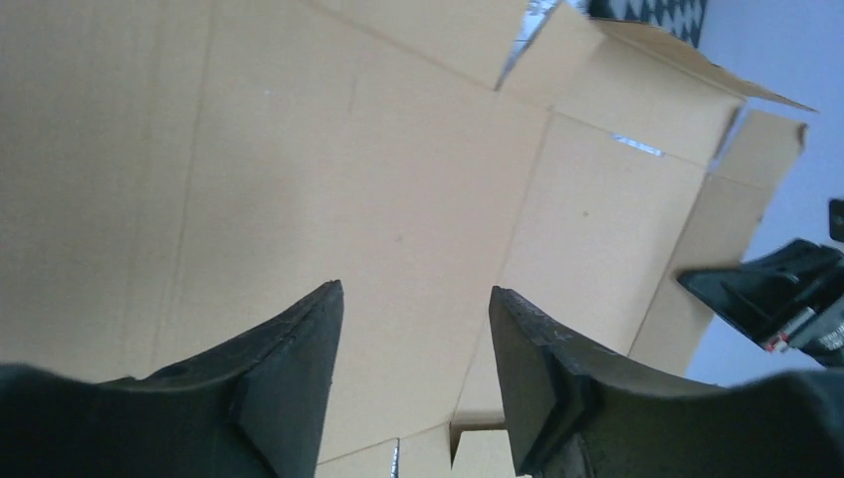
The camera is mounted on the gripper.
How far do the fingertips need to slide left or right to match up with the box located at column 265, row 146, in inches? I'd say 3.0 in to the left.
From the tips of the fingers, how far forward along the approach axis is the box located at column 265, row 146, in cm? 8.7 cm ahead.
